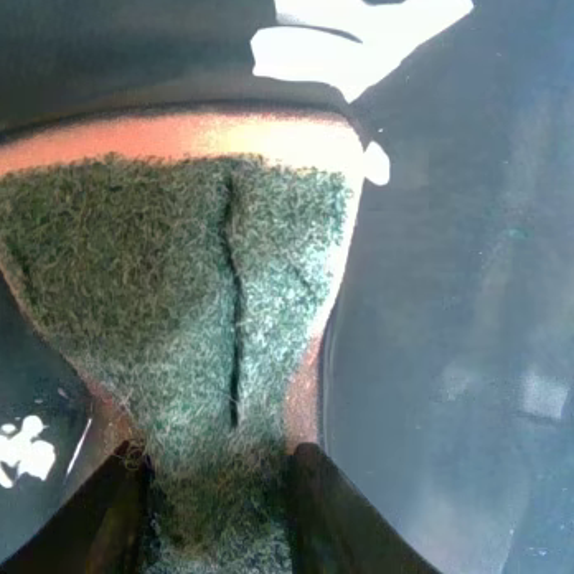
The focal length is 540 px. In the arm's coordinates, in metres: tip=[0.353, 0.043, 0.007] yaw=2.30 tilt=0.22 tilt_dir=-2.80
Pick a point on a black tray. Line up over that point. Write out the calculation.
Black tray: at (515, 312)
Spot straight below the gripper: (215, 468)
Error right in the picture ≈ 0.059 m
Error up in the picture ≈ 0.025 m
Picture right, in the arm's axes = (cos(yaw), sin(yaw)) = (cos(2.30), sin(2.30)) = (-0.666, 0.746)
Picture up, in the arm's axes = (-sin(yaw), cos(yaw)) = (-0.746, -0.666)
Move = error right × picture right + error up × picture up = 0.059 × (-0.666, 0.746) + 0.025 × (-0.746, -0.666) = (-0.058, 0.027) m
Target = tip + move = (0.353, 0.043) + (-0.058, 0.027) = (0.295, 0.070) m
Length of the move = √((-0.058)² + 0.027²) = 0.064 m
Lined up before moving (within 0.02 m)? 0.064 ≥ 0.02, so no
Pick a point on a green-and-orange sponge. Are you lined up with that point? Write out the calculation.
Green-and-orange sponge: at (169, 261)
Spot straight below the gripper: (215, 468)
Error right in the picture ≈ -0.007 m
Error up in the picture ≈ 0.041 m
Picture right, in the arm's axes = (cos(yaw), sin(yaw)) = (cos(2.30), sin(2.30)) = (-0.666, 0.746)
Picture up, in the arm's axes = (-sin(yaw), cos(yaw)) = (-0.746, -0.666)
Move = error right × picture right + error up × picture up = -0.007 × (-0.666, 0.746) + 0.041 × (-0.746, -0.666) = (-0.026, -0.033) m
Target = tip + move = (0.353, 0.043) + (-0.026, -0.033) = (0.327, 0.010) m
Length of the move = √((-0.026)² + (-0.033)²) = 0.042 m
Lined up (within 0.02 m)? 0.042 ≥ 0.02, so no
